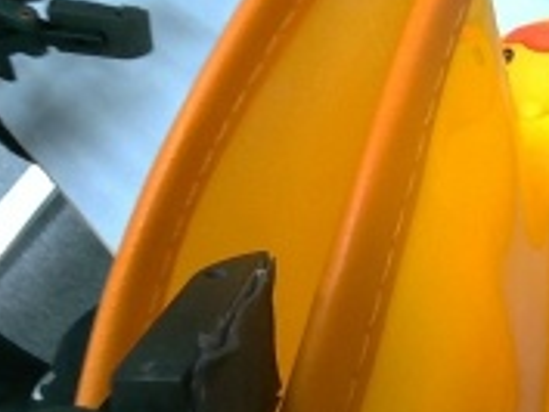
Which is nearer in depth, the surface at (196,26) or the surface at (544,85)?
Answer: The surface at (544,85) sits closer.
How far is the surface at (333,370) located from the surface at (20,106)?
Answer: Best guess: 414 millimetres.
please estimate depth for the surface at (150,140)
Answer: I'd say 390 millimetres.
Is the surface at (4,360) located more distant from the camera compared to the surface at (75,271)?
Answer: Nope
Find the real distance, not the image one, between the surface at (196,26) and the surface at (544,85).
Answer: Looks like 226 millimetres.
